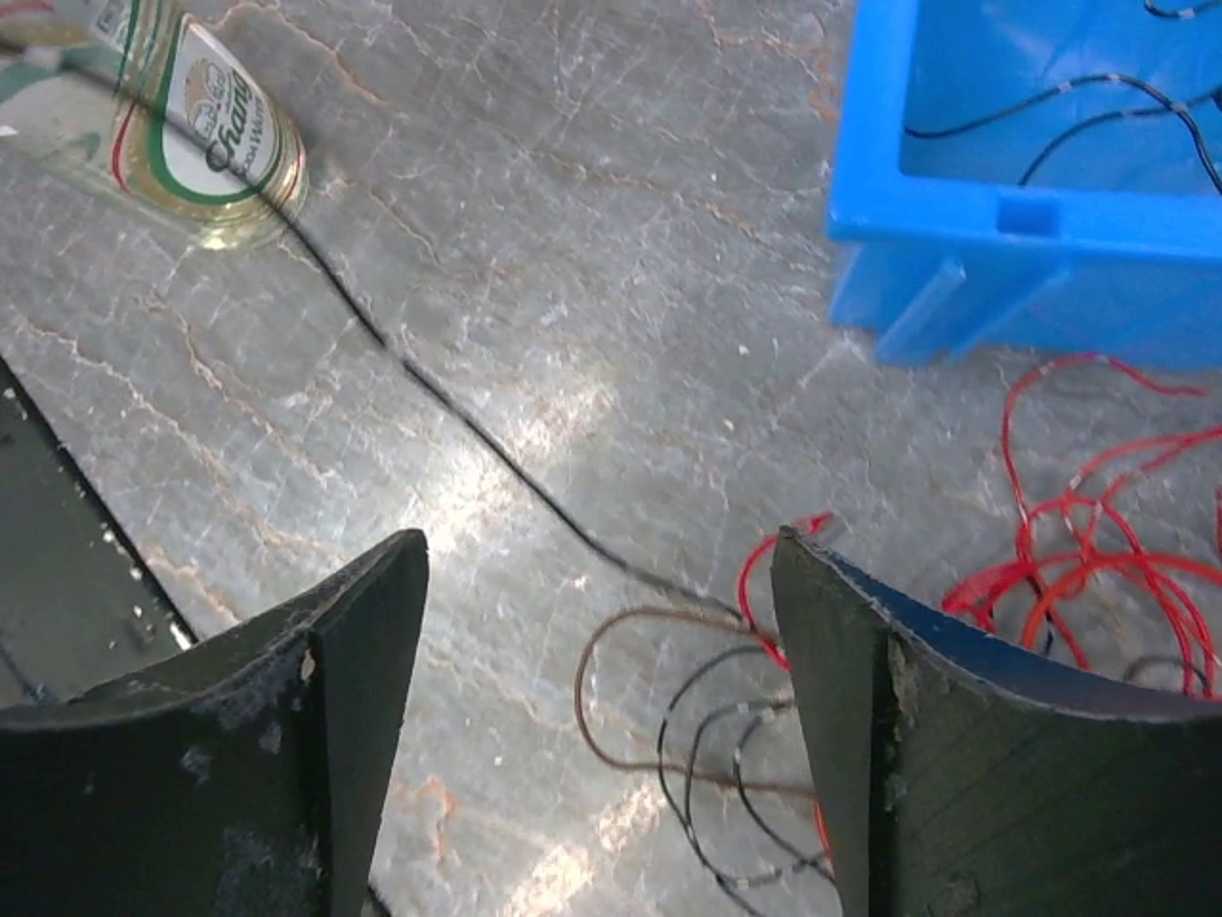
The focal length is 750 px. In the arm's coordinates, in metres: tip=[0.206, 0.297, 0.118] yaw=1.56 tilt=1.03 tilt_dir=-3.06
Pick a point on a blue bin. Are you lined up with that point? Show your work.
Blue bin: at (1096, 256)
Going straight down, the gripper lands at: (646, 557)
Gap right in the image ≈ 0.095 m
Gap up in the image ≈ 0.052 m
Image right, in the arm's axes = (cos(yaw), sin(yaw)) = (cos(1.56), sin(1.56)) = (0.011, 1.000)
Image up, in the arm's axes = (-sin(yaw), cos(yaw)) = (-1.000, 0.011)
Move = gap right × image right + gap up × image up = 0.095 × (0.011, 1.000) + 0.052 × (-1.000, 0.011) = (-0.051, 0.096) m
New position = tip + move = (0.206, 0.297) + (-0.051, 0.096) = (0.155, 0.393) m
Length of the move = √((-0.051)² + 0.096²) = 0.109 m
Lined up (within 0.02 m)? 0.109 ≥ 0.02, so no
